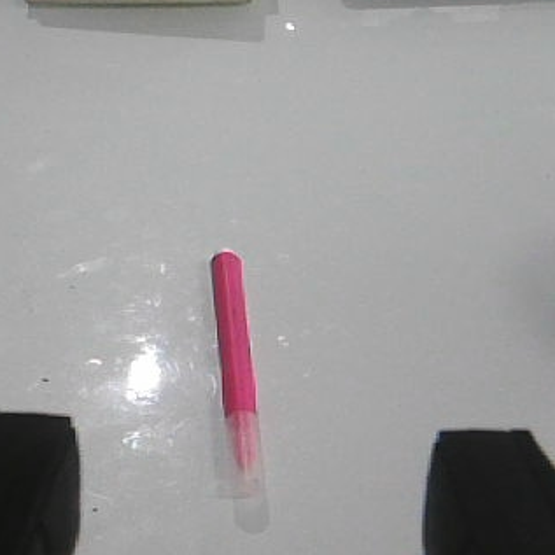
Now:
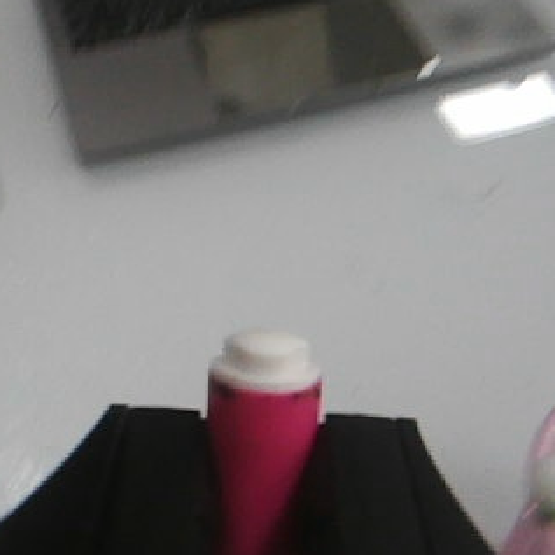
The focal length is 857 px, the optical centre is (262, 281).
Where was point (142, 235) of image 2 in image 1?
[383, 50]
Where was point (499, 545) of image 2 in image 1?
out of view
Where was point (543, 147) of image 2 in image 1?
out of view
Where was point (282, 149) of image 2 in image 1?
[501, 10]
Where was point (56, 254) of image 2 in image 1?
[316, 51]
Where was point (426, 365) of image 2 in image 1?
out of view
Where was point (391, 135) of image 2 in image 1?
out of view
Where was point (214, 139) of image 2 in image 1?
out of view
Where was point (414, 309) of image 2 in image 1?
out of view
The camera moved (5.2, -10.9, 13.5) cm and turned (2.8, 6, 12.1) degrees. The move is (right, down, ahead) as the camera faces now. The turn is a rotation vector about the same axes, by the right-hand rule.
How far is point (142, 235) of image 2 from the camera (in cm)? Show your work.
Same point in image 1: (383, 50)
Lens distortion: small
With the camera's turn undone = (383, 50) rotated by (-2.8, -6, -12.1) degrees = (247, 85)
Parallax in y = 85 - 235 = -150 px
Pixels from centre = 85 - 281 = -196 px
Depth = (focal length × move down - pixels from centre × move ahead) / parallax = (857 × (-10.9) - (-196) × 13.5) / (-150) = (-9341.3 - (-2646)) / (-150) = -6695.3 / (-150) = 44.6 cm
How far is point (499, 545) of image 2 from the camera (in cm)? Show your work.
Same point in image 1: out of view, so can't triangulate
Depth ≈ 34.1 cm
